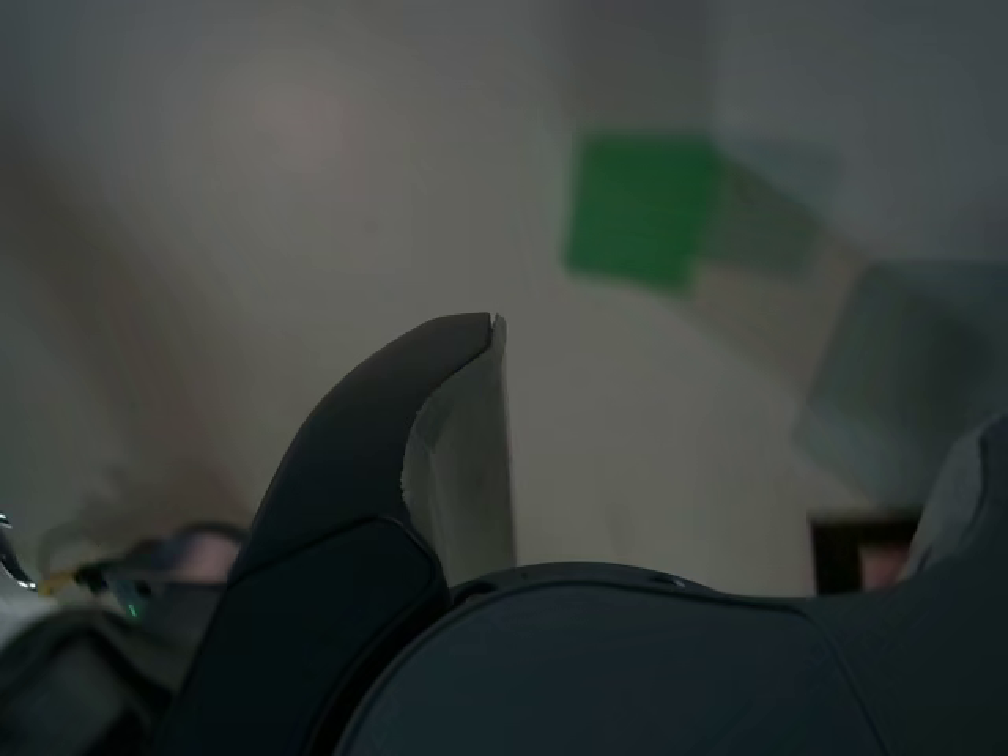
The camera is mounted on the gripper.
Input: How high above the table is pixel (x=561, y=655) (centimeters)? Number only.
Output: 18.6
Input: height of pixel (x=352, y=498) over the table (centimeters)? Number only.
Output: 17.0
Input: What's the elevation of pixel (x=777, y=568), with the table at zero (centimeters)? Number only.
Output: 0.0
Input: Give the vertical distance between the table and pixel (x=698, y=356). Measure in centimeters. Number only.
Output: 0.0
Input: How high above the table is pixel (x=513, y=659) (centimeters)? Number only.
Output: 18.7
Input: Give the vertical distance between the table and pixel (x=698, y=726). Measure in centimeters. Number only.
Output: 19.0
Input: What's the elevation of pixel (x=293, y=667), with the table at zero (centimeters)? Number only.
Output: 19.0
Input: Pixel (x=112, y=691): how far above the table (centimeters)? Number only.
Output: 9.0
